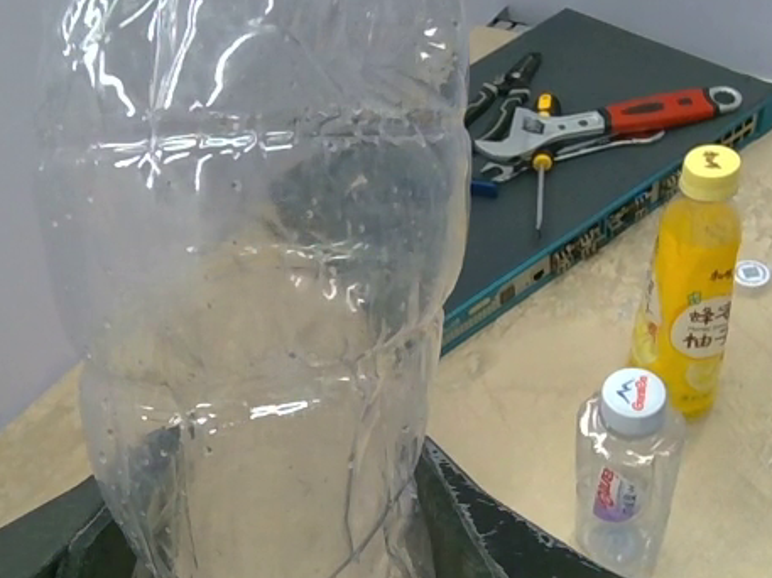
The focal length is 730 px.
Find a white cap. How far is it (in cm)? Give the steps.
Position in the image: (632, 394)
Endpoints: (633, 369), (633, 436)
Span in the image = 436 - 369 = 67 px
Physical span ≈ 3.5 cm
Depth = focal length * physical span / span in the image = 730 * 3.5 / 67 = 38.1 cm
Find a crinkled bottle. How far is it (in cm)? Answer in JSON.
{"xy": [254, 174], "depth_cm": 8.7}
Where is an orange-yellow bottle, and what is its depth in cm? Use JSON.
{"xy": [681, 321], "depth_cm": 46.9}
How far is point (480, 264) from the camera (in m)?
0.646
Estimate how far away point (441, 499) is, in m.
0.106
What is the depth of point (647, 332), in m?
0.510
